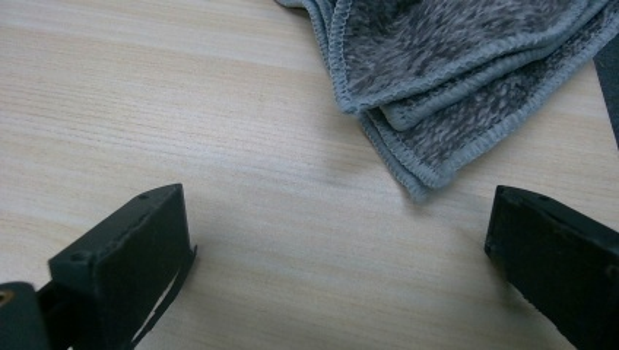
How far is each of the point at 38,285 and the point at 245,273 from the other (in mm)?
59

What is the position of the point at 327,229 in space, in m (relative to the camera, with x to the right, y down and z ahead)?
(0.006, 0.017, 0.101)

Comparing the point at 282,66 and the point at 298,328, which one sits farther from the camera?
the point at 282,66

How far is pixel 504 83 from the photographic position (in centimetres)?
10.3

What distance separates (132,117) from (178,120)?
0.02 meters

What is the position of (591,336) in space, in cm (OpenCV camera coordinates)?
(5.4, 3.1, 6.0)

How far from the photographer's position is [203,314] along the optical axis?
0.09m

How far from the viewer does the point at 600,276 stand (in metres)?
0.06

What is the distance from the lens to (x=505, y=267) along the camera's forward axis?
8.4cm

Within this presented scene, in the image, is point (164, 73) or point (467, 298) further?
point (164, 73)

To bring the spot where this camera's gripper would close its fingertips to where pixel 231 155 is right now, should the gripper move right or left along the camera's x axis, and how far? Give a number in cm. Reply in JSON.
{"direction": "left", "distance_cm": 3.6}

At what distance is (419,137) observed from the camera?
102 millimetres

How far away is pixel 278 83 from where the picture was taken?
13.0 centimetres

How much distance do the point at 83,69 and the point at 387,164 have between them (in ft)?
0.43

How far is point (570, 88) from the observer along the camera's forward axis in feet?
0.42

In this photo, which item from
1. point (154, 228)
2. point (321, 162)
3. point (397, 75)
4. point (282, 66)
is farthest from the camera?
point (282, 66)

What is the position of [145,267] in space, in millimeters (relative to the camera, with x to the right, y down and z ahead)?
(-33, 19, 65)

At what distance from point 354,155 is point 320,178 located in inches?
0.61

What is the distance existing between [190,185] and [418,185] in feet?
0.25

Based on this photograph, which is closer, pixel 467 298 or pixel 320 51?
pixel 467 298

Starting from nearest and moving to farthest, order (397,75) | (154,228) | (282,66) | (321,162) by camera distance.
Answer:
(154,228) < (397,75) < (321,162) < (282,66)

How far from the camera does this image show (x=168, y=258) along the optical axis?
73mm

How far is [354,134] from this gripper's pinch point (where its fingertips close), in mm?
26

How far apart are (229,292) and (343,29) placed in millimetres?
86

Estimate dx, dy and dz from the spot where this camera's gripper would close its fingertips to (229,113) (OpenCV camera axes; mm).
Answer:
(-39, -33, 10)

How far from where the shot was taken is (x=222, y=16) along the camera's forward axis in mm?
150

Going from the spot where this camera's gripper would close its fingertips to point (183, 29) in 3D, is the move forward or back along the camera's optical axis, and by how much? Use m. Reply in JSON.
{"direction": "forward", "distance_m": 0.033}
